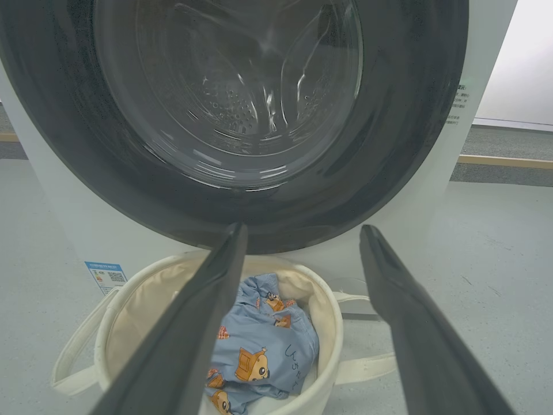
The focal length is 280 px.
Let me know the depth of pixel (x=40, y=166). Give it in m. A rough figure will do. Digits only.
0.43
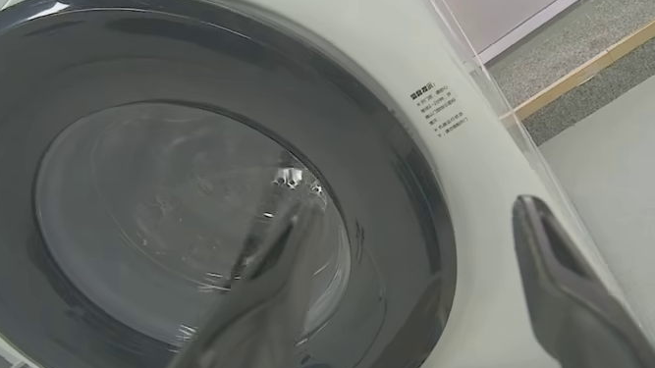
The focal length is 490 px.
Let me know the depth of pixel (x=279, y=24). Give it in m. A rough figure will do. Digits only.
0.37
